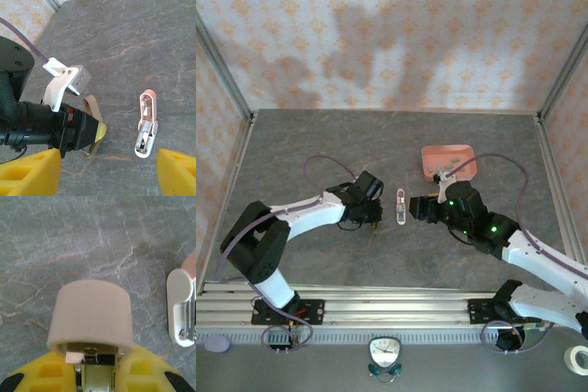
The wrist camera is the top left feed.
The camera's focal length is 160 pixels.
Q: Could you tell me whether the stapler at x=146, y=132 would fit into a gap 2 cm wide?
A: no
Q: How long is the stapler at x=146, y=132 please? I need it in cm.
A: 11.4 cm
